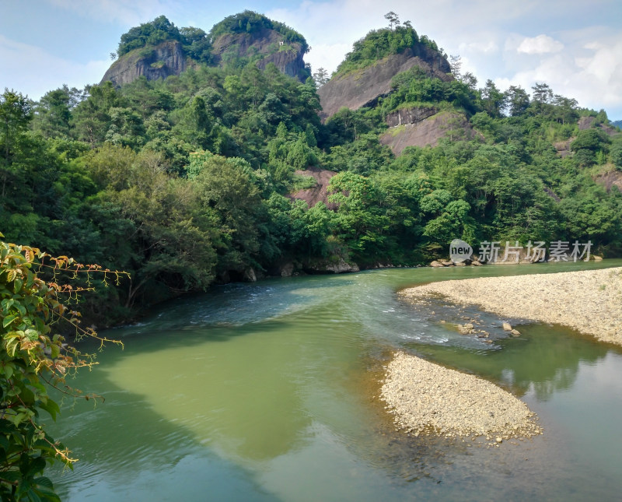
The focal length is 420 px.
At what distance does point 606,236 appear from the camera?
179 feet

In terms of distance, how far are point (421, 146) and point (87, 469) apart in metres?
75.7

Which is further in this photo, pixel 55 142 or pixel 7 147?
pixel 55 142

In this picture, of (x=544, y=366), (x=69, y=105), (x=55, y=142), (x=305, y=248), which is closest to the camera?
(x=544, y=366)

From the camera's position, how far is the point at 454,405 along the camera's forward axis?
36.1 feet

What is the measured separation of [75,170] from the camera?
20.2 meters

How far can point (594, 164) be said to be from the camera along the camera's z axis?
239ft

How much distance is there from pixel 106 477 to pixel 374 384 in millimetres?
7591

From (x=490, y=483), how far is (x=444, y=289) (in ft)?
70.0

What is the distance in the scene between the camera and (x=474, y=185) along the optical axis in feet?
172

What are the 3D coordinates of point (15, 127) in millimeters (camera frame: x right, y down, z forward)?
(-11616, -4867, 16406)

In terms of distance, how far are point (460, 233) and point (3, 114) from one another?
1719 inches

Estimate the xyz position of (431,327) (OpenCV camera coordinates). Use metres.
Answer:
(5.54, 3.51, 19.20)

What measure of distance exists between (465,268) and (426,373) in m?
32.7

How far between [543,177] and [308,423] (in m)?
69.1

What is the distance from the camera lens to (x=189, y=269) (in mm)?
21594

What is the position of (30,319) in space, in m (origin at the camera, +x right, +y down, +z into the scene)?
(-2.33, 0.57, 3.47)

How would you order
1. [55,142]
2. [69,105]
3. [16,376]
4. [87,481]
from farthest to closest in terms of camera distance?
[69,105], [55,142], [87,481], [16,376]

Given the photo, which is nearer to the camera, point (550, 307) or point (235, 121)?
point (550, 307)

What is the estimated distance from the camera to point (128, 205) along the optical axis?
66.9 ft

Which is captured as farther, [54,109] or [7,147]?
[54,109]

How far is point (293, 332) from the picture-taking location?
735 inches

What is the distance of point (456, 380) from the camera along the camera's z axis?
1245cm
